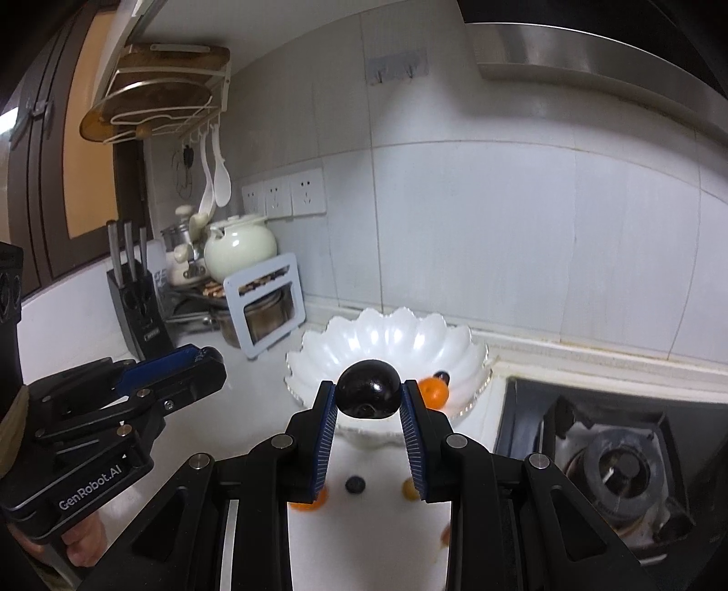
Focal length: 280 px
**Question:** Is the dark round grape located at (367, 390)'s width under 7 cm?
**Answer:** Yes

